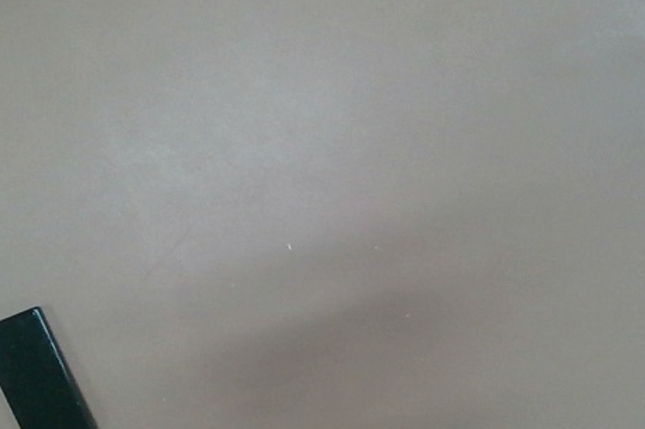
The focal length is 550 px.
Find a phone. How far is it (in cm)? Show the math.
Location: (37, 384)
Opposite edges: (7, 400), (70, 370)
Size in the image = sqrt((70 - 7)^2 + (400 - 370)^2) = 70 px
Physical size ≈ 7.8 cm
Depth = focal length * physical size / size in the image = 550 * 7.8 / 70 = 61.3 cm
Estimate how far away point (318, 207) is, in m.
0.55
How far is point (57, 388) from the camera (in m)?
0.58
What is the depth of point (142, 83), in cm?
53.4
